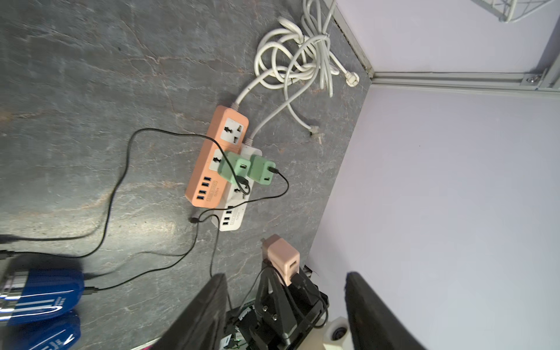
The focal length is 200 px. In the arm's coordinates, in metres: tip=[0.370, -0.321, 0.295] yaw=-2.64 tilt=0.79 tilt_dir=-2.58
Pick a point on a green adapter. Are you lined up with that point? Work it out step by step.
Green adapter: pixel (235, 168)
Where the gripper would land if lowered straight down: (140, 150)
Gap right in the picture ≈ 0.098 m
Gap up in the picture ≈ -0.032 m
Picture right, in the arm's axes = (cos(yaw), sin(yaw)) = (cos(-2.64), sin(-2.64)) = (-0.877, -0.481)
Picture up, in the arm's axes = (-sin(yaw), cos(yaw)) = (0.481, -0.877)
Move = gap right * picture right + gap up * picture up = 0.098 * (-0.877, -0.481) + (-0.032) * (0.481, -0.877) = (-0.101, -0.019) m
Target = tip + move = (0.370, -0.321) + (-0.101, -0.019) = (0.269, -0.340) m
Length of the move = sqrt((-0.101)^2 + (-0.019)^2) = 0.103 m
Lined up (within 0.02 m)? 0.103 >= 0.02, so no
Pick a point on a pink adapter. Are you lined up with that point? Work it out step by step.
Pink adapter: pixel (281, 256)
Where the gripper would land if lowered straight down: (140, 150)
Gap right in the picture ≈ 0.074 m
Gap up in the picture ≈ -0.093 m
Picture right, in the arm's axes = (cos(yaw), sin(yaw)) = (cos(-2.64), sin(-2.64)) = (-0.877, -0.481)
Picture up, in the arm's axes = (-sin(yaw), cos(yaw)) = (0.481, -0.877)
Move = gap right * picture right + gap up * picture up = 0.074 * (-0.877, -0.481) + (-0.093) * (0.481, -0.877) = (-0.110, 0.046) m
Target = tip + move = (0.370, -0.321) + (-0.110, 0.046) = (0.260, -0.275) m
Length of the move = sqrt((-0.110)^2 + 0.046^2) = 0.119 m
Lined up (within 0.02 m)? 0.119 >= 0.02, so no
